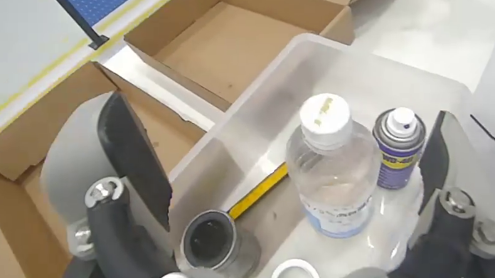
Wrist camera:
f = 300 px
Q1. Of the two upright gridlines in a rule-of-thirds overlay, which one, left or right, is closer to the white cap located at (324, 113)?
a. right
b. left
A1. a. right

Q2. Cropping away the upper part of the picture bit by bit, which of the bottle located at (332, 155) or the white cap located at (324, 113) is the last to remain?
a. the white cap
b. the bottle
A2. b. the bottle

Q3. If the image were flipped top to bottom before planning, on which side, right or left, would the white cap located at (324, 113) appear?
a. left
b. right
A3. b. right

